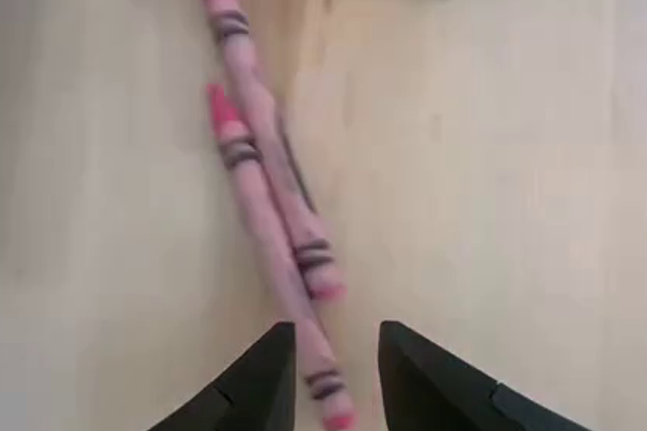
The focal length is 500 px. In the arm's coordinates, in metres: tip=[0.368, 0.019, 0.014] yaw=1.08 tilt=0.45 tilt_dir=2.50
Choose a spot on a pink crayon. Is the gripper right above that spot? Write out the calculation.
Pink crayon: at (241, 156)
Going straight down, the gripper lands at: (330, 332)
Error right in the image ≈ -0.024 m
Error up in the image ≈ 0.044 m
Image right, in the arm's axes = (cos(yaw), sin(yaw)) = (cos(1.08), sin(1.08)) = (0.471, 0.882)
Image up, in the arm's axes = (-sin(yaw), cos(yaw)) = (-0.882, 0.471)
Move = error right × image right + error up × image up = -0.024 × (0.471, 0.882) + 0.044 × (-0.882, 0.471) = (-0.050, 0.000) m
New position = tip + move = (0.368, 0.019) + (-0.050, 0.000) = (0.318, 0.019) m
Length of the move = √((-0.050)² + 0.000²) = 0.050 m
Lined up (within 0.02 m)? 0.050 ≥ 0.02, so no
